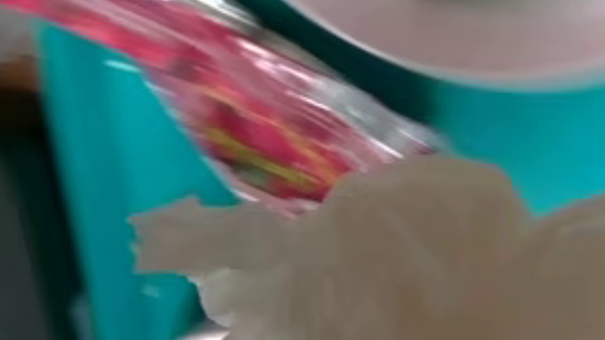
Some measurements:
* **distant one of point 570,54, point 433,93:** point 433,93
* **range to point 210,93:** 9.0 in
* **depth to point 277,85:** 8.7 in
